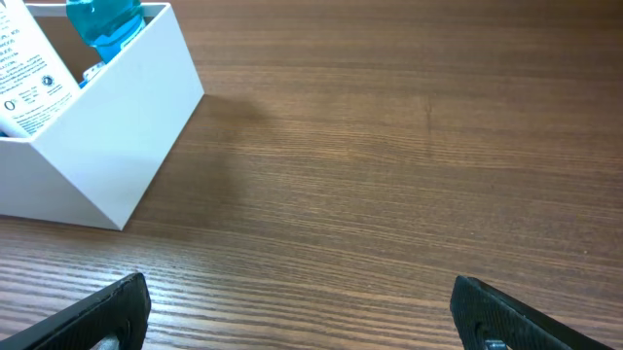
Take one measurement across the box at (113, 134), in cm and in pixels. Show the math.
Actual span: about 20.3 cm
Endpoints: (25, 217), (191, 61)
Span in the image = sqrt((191 - 25)^2 + (217 - 61)^2) = 228 px
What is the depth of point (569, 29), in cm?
40.7
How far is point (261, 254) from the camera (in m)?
0.24
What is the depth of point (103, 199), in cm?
23.5
